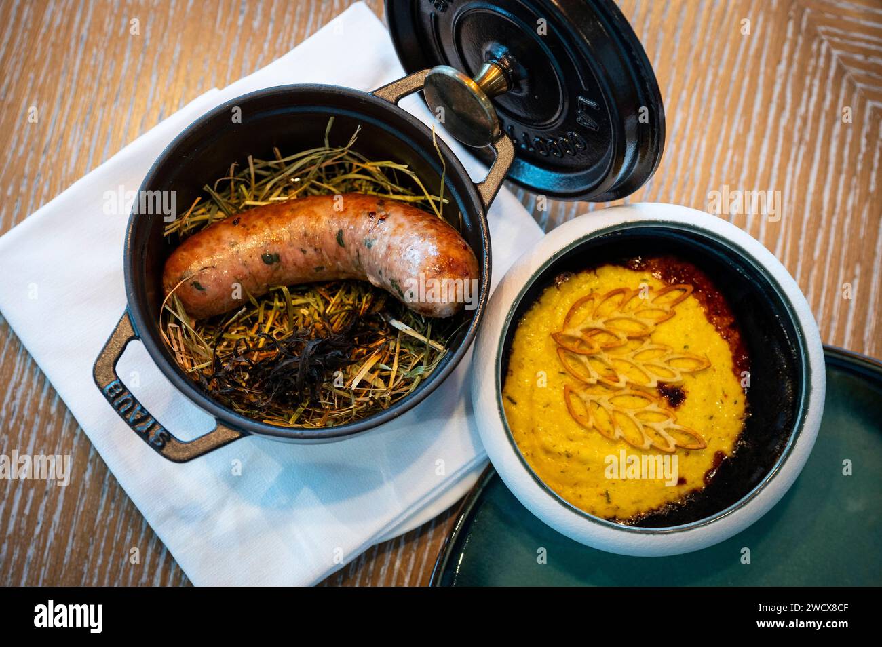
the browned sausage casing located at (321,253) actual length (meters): 0.12
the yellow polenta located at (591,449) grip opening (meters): 0.10
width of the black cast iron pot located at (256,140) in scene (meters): 0.14
